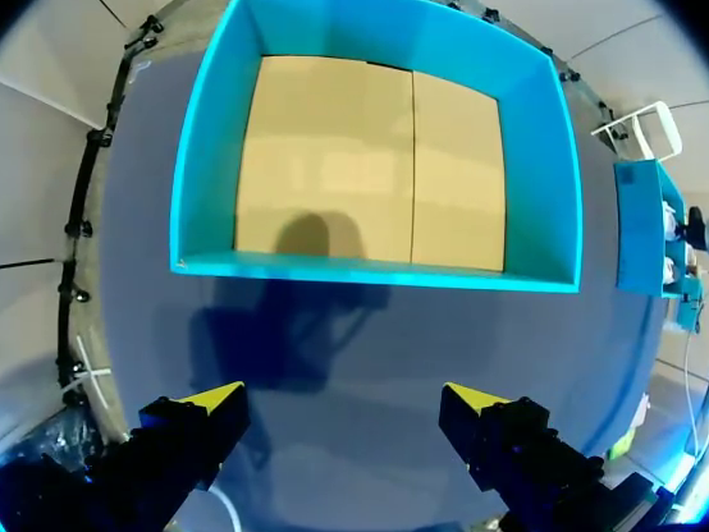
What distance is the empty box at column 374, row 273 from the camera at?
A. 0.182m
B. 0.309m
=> A
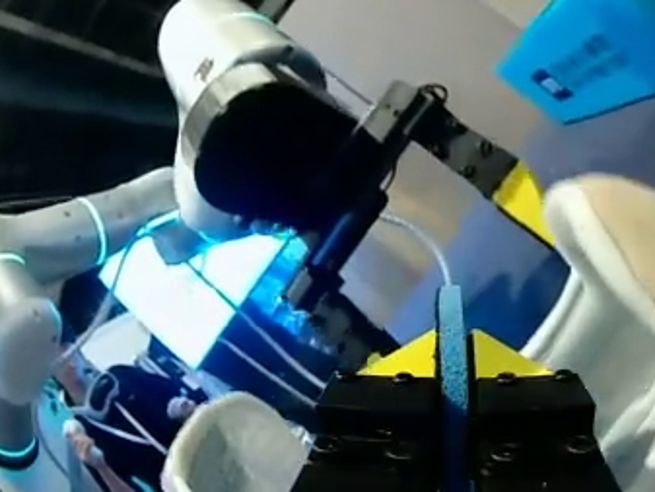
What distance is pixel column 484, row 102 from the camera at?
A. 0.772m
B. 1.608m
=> B
